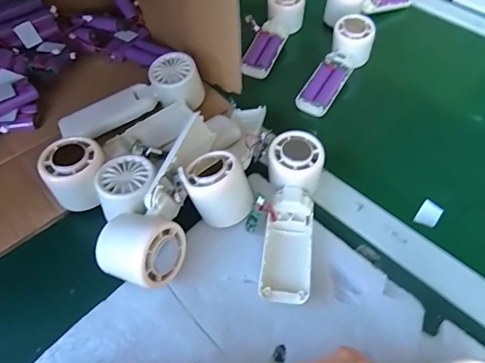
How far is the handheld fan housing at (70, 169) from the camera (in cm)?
40.0
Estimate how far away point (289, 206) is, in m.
0.37
